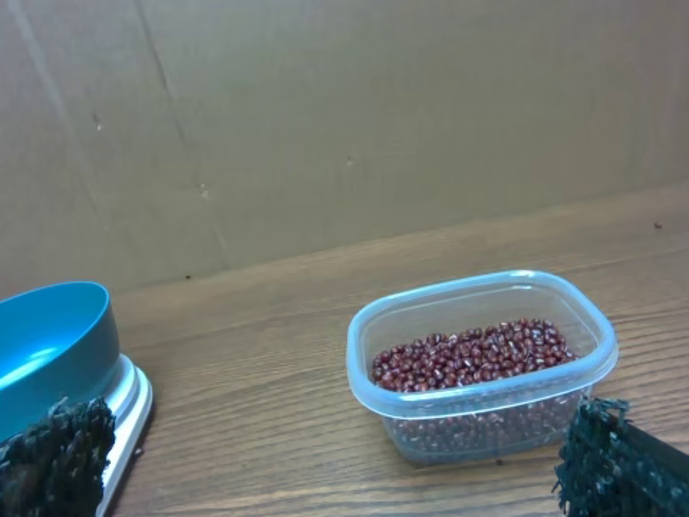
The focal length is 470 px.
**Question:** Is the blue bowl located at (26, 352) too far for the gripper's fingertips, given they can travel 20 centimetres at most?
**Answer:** yes

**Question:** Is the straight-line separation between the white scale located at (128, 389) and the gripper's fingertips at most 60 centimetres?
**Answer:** yes

